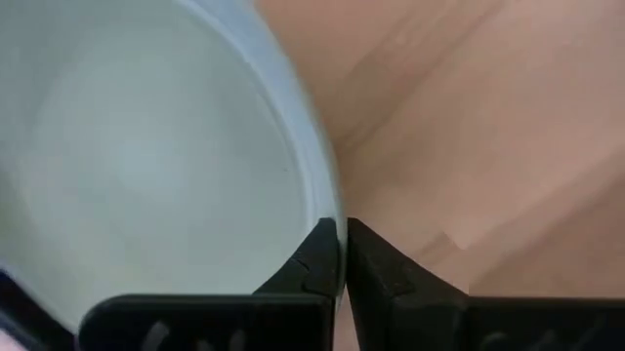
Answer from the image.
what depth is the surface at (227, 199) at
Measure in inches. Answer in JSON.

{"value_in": 5.6}

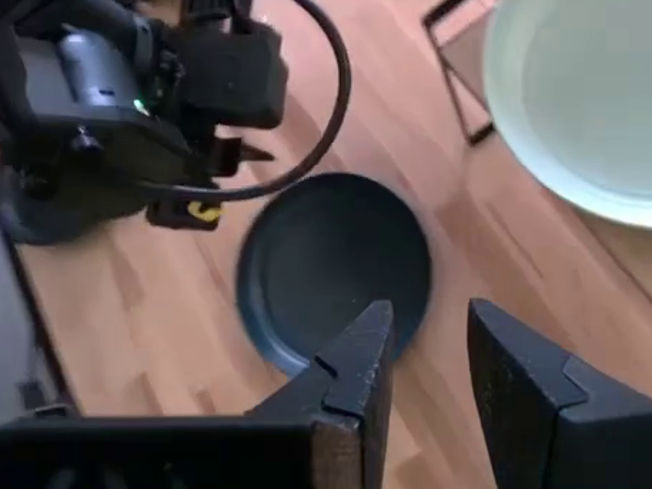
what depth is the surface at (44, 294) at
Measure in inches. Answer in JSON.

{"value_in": 24.1}

